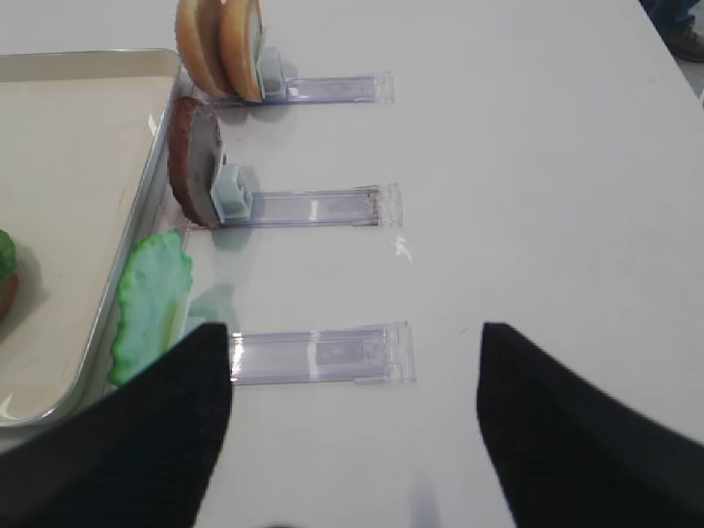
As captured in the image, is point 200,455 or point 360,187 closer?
point 200,455

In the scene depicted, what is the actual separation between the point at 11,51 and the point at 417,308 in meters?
0.456

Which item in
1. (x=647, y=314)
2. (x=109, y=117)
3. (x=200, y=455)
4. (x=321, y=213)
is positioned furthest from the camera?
(x=109, y=117)

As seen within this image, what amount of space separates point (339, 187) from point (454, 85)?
0.524 ft

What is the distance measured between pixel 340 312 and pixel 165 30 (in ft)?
1.191

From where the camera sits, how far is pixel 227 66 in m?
0.411

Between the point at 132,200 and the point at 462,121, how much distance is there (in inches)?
10.42

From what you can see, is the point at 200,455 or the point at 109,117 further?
the point at 109,117

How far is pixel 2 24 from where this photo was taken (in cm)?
53.0

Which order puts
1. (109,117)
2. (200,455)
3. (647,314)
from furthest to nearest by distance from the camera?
(109,117), (647,314), (200,455)

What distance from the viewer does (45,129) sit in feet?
1.424

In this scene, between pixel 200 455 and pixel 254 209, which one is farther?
pixel 254 209

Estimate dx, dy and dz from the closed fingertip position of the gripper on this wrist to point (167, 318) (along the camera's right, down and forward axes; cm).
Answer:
(-9.8, 1.2, 16.1)

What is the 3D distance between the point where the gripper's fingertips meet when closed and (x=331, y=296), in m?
0.221

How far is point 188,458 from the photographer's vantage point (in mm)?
94

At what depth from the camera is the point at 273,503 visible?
269 mm

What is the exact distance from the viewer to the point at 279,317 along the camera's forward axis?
0.334 m

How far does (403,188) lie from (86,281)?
0.225 metres

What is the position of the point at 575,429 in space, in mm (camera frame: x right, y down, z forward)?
(32, 26, 78)

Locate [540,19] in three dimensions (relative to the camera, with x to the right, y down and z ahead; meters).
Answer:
(0.185, -0.227, 0.540)

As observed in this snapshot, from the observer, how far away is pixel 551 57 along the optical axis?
1.645 ft

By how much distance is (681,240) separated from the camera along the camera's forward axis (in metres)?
0.370

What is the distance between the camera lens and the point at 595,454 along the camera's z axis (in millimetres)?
72

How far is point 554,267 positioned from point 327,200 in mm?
164

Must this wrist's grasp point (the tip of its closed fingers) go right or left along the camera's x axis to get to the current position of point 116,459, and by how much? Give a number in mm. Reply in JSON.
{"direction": "left", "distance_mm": 29}

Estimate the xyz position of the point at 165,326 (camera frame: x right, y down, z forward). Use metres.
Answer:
(-0.098, 0.041, 0.279)

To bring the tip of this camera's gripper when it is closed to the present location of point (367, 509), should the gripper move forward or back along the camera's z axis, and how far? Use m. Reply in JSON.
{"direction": "forward", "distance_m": 0.145}
